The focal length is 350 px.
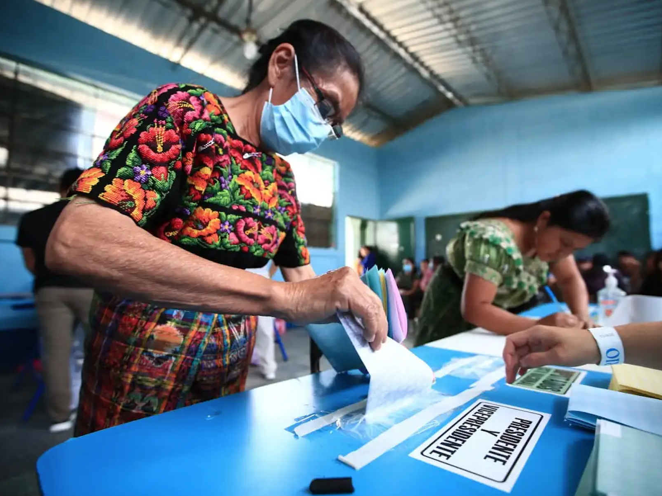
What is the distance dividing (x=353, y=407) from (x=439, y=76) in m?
4.90

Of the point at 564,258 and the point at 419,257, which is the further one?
the point at 419,257

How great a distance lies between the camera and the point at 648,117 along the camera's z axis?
12.4ft

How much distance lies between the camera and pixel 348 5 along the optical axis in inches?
137

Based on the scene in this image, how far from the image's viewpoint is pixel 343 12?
11.7 ft

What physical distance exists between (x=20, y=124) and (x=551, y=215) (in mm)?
4078

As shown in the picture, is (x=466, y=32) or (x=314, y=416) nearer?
(x=314, y=416)

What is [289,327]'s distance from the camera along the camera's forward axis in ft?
15.7

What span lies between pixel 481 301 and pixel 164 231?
1.04m

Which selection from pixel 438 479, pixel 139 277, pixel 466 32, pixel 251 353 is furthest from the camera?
pixel 466 32

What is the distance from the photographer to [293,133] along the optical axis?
813 millimetres

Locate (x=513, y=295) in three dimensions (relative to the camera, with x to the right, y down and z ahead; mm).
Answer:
(763, 197, 1413)

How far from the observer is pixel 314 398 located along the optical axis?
2.13 feet

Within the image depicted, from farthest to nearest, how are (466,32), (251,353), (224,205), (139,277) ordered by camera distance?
(466,32), (251,353), (224,205), (139,277)

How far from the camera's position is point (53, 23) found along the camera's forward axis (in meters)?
3.27

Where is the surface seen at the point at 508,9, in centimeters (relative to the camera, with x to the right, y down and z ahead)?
(162, -218, 310)

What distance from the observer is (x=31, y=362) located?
2817 mm

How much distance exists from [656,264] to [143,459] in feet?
15.9

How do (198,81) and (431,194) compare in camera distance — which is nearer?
(198,81)

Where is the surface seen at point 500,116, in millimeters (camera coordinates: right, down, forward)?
(2432, -1886, 4864)

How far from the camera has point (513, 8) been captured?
3085 millimetres

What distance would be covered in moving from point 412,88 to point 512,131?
1.52 m

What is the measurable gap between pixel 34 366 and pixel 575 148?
605cm
